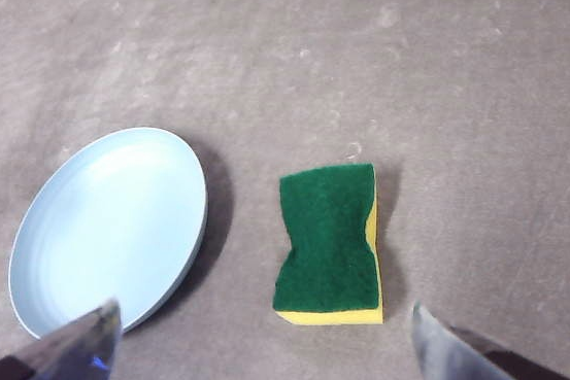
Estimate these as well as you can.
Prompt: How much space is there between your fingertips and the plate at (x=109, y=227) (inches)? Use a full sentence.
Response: Measured from the fingertips, the plate at (x=109, y=227) is 12.6 in away.

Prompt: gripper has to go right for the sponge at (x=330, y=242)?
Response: yep

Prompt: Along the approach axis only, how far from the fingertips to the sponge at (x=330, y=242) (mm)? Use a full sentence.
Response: The gripper's remaining advance to be level with the sponge at (x=330, y=242) is 156 mm.

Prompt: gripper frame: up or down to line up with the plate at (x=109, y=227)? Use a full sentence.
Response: In gripper coordinates, the vertical direction toward the plate at (x=109, y=227) is down.

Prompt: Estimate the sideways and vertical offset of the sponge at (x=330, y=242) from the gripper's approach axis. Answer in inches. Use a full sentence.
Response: The in-plane displacement from the gripper axis to the sponge at (x=330, y=242) amounts to 1.6 in right and 1.8 in down.

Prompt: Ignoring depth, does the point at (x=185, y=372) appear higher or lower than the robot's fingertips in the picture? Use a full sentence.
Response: In the picture, the point at (x=185, y=372) appears lower than the robot's fingertips.

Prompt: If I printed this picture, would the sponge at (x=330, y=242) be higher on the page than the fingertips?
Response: Yep.

